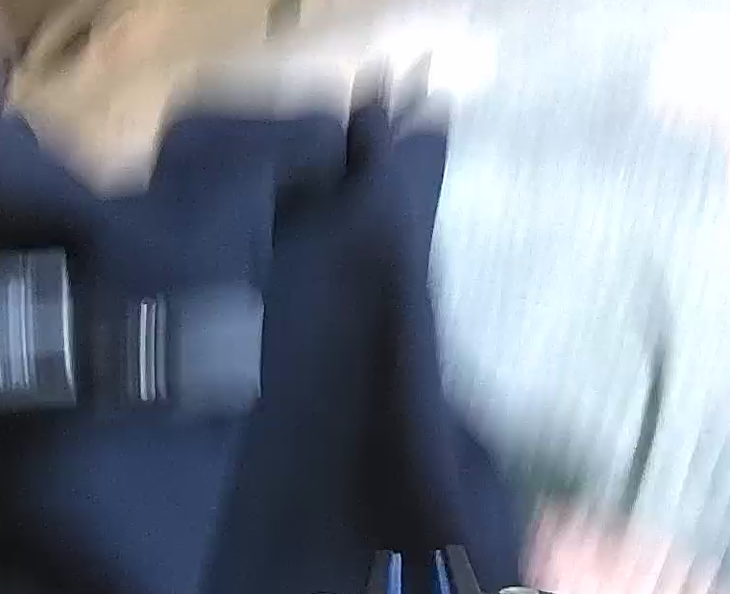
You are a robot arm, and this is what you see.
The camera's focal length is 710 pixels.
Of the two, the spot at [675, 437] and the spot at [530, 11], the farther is the spot at [530, 11].
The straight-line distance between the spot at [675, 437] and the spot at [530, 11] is 357 mm.
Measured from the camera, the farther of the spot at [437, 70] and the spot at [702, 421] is the spot at [437, 70].
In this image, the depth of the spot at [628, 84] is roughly 369 mm.
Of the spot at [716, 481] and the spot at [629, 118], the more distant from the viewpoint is the spot at [629, 118].
